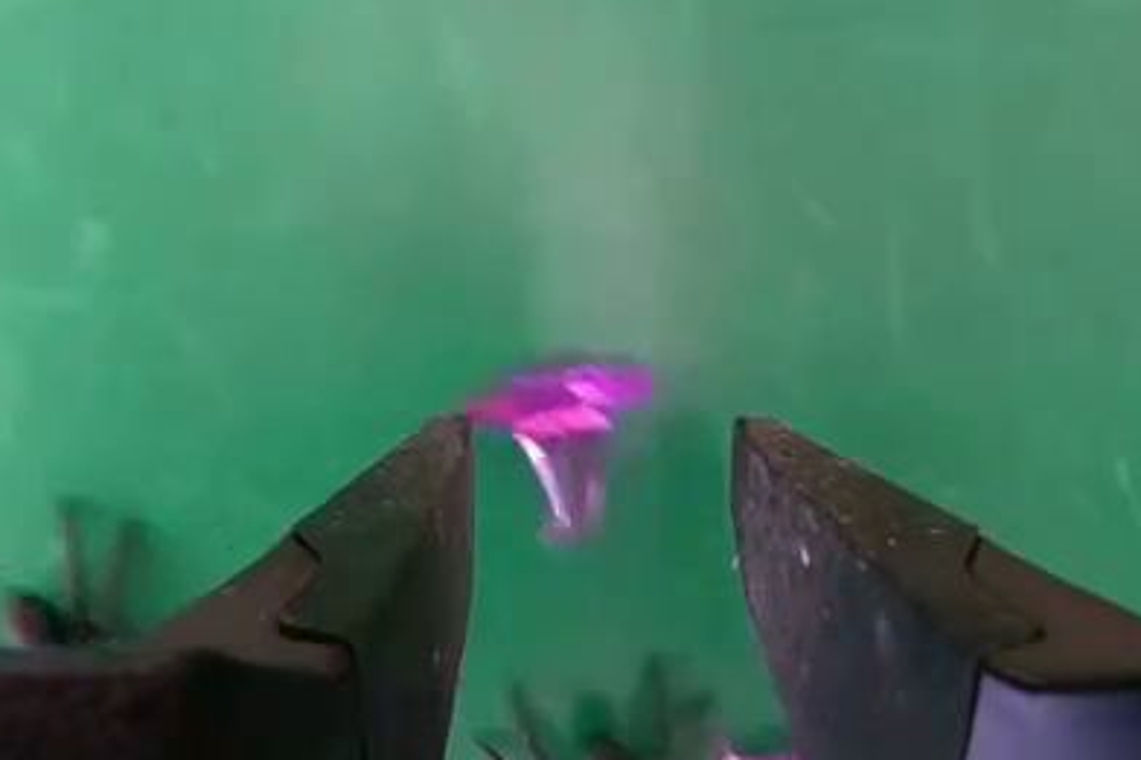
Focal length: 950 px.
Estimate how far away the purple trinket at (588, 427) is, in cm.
12.0
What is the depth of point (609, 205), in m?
0.122
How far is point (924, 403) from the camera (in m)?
0.124
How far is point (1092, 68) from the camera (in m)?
0.128
